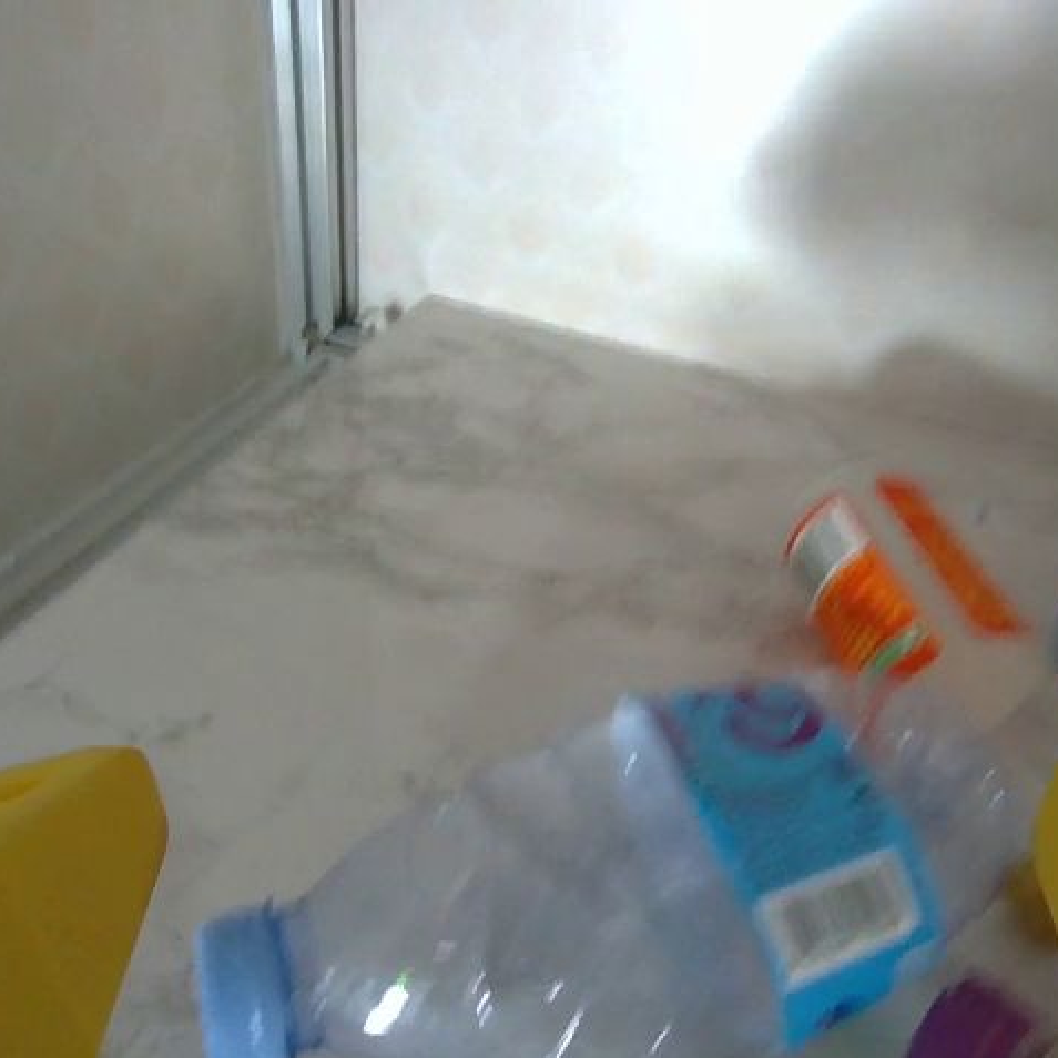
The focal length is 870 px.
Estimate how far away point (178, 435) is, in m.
0.430
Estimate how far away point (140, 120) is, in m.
0.378
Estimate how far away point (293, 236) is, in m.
0.505
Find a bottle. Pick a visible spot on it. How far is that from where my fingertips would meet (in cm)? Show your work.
Where the fingertips would meet: at (597, 799), depth ≈ 9.5 cm
Bottle: at (704, 877), depth ≈ 19.7 cm
Forward = object depth - fingertip depth = 19.7 - 9.5 = 10.2 cm
Right of the fingertips ≈ 2.5 cm
Down from the fingertips ≈ 5.0 cm
Straight-line distance = sqrt(forward^2 + right^2 + down^2) = sqrt(10.2^2 + 2.5^2 + 5.0^2) = 11.6 cm
